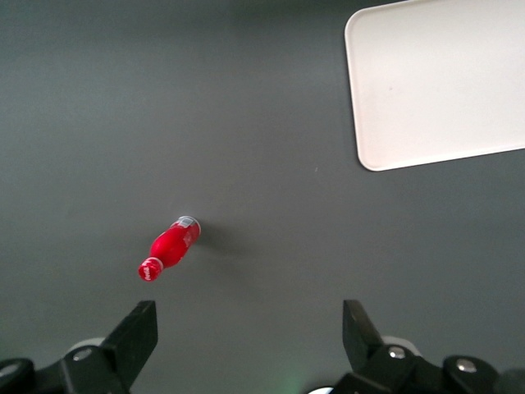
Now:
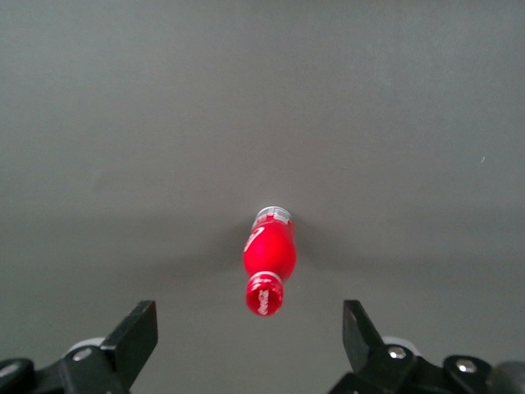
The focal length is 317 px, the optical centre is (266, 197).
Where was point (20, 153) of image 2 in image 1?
[15, 200]
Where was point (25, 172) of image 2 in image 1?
[21, 212]
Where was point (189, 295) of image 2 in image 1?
[141, 282]
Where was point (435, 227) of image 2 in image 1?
[297, 217]
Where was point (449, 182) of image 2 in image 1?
[298, 186]
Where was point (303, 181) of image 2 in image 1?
[202, 197]
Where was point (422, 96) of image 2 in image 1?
[268, 132]
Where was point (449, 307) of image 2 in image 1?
[319, 271]
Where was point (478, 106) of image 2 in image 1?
[306, 133]
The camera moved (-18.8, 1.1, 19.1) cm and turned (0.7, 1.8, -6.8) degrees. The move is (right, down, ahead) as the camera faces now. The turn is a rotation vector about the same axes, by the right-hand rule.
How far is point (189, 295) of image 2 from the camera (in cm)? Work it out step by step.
Same point in image 1: (141, 282)
Lens distortion: small
With the camera's turn undone = (141, 282) rotated by (-0.7, -1.8, 6.8) degrees = (119, 271)
Parallax in x = 119 - 189 = -70 px
Pixels from centre = 119 - 266 = -147 px
Depth = (focal length * move right - pixels from centre * move ahead) / parallax = (317 * (-18.8) - (-147) * 19.1) / (-70) = (-5959.6 - (-2807.7)) / (-70) = -3151.9 / (-70) = 45.0 cm
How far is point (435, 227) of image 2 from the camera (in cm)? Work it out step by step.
Same point in image 1: (297, 217)
Lens distortion: small
With the camera's turn undone = (297, 217) rotated by (-0.7, -1.8, 6.8) degrees = (284, 224)
Parallax in x = 284 - 435 = -151 px
Pixels from centre = 284 - 266 = 18 px
Depth = (focal length * move right - pixels from centre * move ahead) / parallax = (317 * (-18.8) - 18 * 19.1) / (-151) = (-5959.6 - 343.8) / (-151) = -6303.4 / (-151) = 41.7 cm
